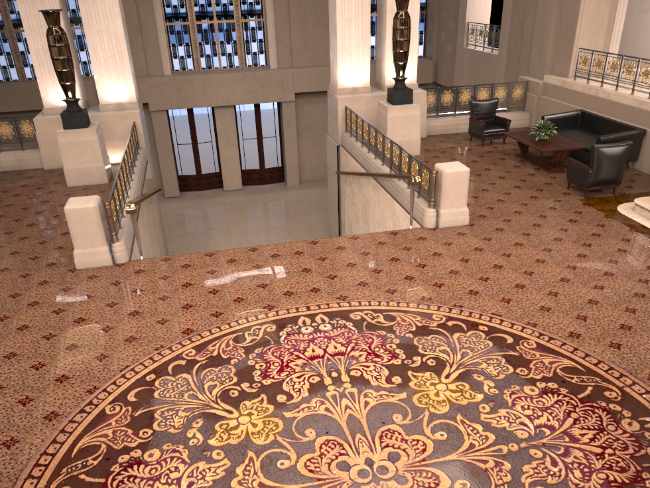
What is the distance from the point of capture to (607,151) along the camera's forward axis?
8.89 m

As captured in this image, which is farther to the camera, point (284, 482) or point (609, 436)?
point (609, 436)

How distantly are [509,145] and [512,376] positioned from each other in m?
8.21

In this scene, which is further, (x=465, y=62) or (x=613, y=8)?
(x=465, y=62)

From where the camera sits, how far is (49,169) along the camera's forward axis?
11.7 meters

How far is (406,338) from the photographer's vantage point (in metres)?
5.70

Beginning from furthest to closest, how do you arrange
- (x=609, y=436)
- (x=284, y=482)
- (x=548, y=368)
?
(x=548, y=368)
(x=609, y=436)
(x=284, y=482)

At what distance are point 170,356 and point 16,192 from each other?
21.4 ft

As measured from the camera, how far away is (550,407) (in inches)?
184

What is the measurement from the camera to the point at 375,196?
10.5 metres

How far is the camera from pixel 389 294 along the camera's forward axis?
6544mm

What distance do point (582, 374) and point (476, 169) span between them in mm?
6286

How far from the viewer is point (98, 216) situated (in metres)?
7.28

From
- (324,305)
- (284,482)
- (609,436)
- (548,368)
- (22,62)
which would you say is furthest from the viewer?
(22,62)

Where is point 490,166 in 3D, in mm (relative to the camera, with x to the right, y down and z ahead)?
(3043, -1400, 10952)

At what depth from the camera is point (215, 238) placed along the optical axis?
16098 millimetres

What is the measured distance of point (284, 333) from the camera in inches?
231

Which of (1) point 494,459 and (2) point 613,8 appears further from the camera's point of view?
(2) point 613,8

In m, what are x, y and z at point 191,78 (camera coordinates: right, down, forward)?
(-3.96, -4.86, 18.02)

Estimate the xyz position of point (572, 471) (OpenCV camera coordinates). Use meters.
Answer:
(1.78, 1.62, 4.03)

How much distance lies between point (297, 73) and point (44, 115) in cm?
876

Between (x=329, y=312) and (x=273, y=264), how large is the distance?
1.41 metres

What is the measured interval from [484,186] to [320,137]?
10926 millimetres
